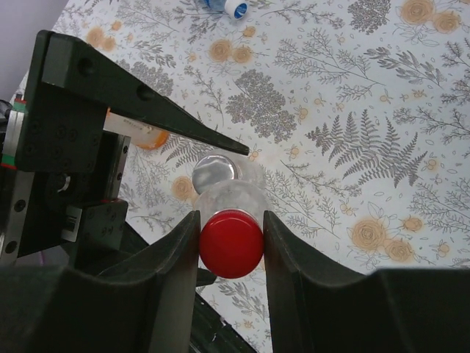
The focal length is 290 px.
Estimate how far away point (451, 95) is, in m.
0.371
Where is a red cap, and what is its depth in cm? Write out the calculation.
Pixel: (230, 240)
Edge pixels: (231, 209), (231, 278)
Size in the image = 278 - 209 = 69 px
Real size: about 3.2 cm
Depth = focal length * real size / size in the image = 290 * 3.2 / 69 = 13.4 cm
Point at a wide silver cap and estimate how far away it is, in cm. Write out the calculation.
Pixel: (214, 168)
Edge pixels: (192, 179), (233, 162)
Size in the image = sqrt((233 - 192)^2 + (179 - 162)^2) = 44 px
Real size: about 5.0 cm
Depth = focal length * real size / size in the image = 290 * 5.0 / 44 = 33.0 cm
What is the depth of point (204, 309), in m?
0.455
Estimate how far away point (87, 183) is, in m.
0.187
